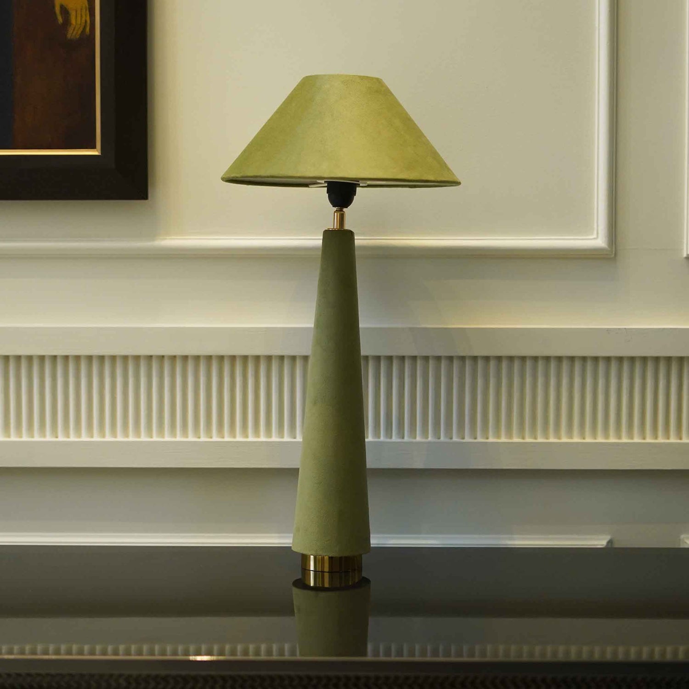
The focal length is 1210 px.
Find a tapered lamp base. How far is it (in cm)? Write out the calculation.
Location: (333, 422)
Edge pixels: (330, 577), (339, 229)
Size in pixels = sqrt((339 - 330)^2 + (577 - 229)^2) = 348 px
Real size: about 44.8 cm
Distance = focal length * real size / size in pixels = 1210 * 44.8 / 348 = 155.8 cm
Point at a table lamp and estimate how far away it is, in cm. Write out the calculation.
Location: (342, 164)
Edge pixels: (329, 584), (342, 74)
Size in pixels = sqrt((342 - 329)^2 + (584 - 74)^2) = 510 px
Real size: about 65.4 cm
Distance = focal length * real size / size in pixels = 1210 * 65.4 / 510 = 155.2 cm
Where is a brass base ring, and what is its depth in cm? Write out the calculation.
Location: (330, 570)
Edge pixels: (302, 570), (361, 570)
Size in pixels = 361 - 302 = 59 px
Real size: about 7.7 cm
Distance = focal length * real size / size in pixels = 1210 * 7.7 / 59 = 157.9 cm
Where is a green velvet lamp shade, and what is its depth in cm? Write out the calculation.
Location: (340, 140)
Edge pixels: (253, 138), (431, 144)
Size in pixels = sqrt((431 - 253)^2 + (144 - 138)^2) = 178 px
Real size: about 22.1 cm
Distance = focal length * real size / size in pixels = 1210 * 22.1 / 178 = 150.2 cm
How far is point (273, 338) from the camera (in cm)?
178.1
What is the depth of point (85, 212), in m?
1.797
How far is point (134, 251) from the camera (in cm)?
179.0
